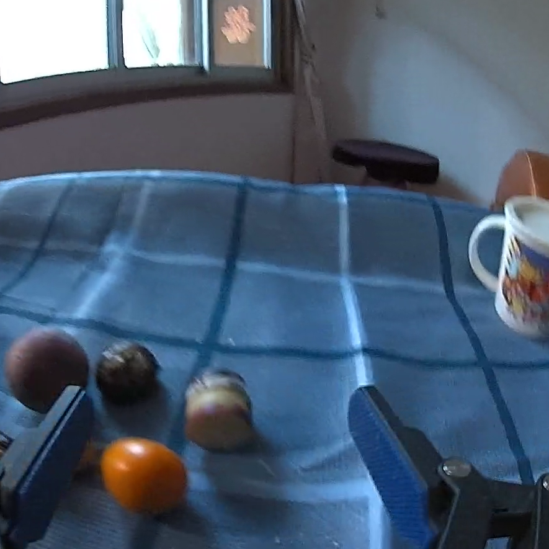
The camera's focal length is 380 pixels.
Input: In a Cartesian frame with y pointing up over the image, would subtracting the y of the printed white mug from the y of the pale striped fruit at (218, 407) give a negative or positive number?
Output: negative
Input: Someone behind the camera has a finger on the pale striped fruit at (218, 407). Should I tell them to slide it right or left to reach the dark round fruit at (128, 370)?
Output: left
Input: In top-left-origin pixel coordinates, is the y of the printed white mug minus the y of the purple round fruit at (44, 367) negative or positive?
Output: negative
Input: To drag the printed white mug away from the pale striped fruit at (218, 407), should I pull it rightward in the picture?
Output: yes
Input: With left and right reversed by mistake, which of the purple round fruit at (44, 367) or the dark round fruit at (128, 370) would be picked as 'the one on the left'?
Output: the dark round fruit
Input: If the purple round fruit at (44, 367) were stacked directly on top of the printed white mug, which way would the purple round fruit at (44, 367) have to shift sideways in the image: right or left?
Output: right
